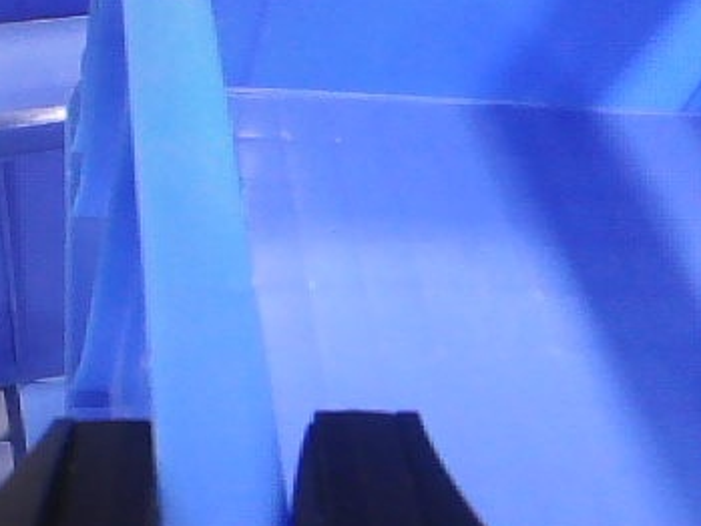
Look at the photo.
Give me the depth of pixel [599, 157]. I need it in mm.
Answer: It's about 403 mm away.
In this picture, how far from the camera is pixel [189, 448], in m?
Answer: Somewhere near 0.107 m.
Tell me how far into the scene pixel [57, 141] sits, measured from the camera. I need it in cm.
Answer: I'd estimate 41.8 cm.
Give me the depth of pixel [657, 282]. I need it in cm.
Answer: Depth: 37.6 cm.
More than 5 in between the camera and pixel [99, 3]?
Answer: yes
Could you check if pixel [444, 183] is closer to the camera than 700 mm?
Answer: yes
